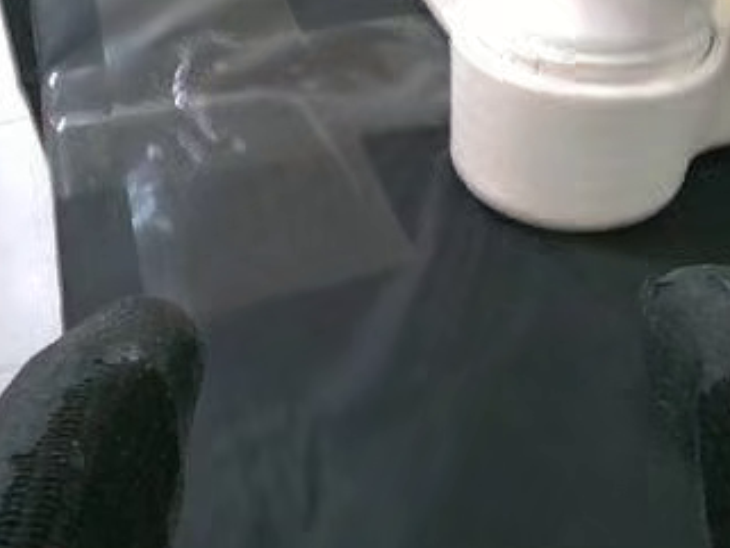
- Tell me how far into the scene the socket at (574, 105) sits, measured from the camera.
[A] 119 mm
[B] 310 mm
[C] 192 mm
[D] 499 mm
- [C]
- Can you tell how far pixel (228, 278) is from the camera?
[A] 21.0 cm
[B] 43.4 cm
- [A]
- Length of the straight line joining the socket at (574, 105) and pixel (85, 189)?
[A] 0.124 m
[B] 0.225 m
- [A]
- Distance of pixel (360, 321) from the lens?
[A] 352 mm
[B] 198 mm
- [B]
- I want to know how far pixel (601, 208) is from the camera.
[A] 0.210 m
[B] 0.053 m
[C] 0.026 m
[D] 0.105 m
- [A]
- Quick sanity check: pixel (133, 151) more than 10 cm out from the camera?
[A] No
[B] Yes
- [B]
